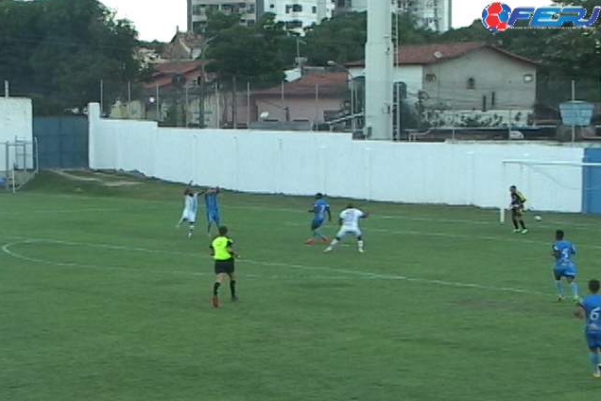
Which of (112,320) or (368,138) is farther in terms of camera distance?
(368,138)

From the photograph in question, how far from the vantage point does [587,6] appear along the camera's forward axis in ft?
262

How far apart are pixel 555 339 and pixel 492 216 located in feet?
82.2

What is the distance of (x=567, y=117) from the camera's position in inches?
2092

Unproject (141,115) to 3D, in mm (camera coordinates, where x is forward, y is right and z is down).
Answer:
(78254, -10864, -5770)

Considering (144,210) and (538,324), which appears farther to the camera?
(144,210)

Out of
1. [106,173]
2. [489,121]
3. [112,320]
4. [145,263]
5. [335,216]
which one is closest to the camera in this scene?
[112,320]

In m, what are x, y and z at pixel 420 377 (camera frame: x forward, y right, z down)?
(16.63, 1.75, 2.57)

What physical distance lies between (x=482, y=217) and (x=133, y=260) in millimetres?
16854

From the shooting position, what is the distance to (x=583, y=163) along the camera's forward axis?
44650 mm

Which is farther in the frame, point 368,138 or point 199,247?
point 368,138

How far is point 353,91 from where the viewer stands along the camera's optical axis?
64.4 metres

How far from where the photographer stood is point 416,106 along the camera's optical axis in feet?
198

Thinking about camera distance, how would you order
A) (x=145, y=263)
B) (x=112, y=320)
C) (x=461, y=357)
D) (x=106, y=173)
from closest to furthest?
(x=461, y=357) → (x=112, y=320) → (x=145, y=263) → (x=106, y=173)

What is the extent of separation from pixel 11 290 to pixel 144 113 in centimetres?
5258

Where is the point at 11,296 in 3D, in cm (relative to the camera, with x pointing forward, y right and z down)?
(2512, -633, 210)

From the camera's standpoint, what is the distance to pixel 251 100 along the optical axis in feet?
238

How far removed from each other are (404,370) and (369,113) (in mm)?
41959

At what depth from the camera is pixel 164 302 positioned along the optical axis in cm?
2422

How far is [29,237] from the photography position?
38.1 m

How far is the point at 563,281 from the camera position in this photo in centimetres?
2620

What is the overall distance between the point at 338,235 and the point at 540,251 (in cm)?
587

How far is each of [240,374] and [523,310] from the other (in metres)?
7.88
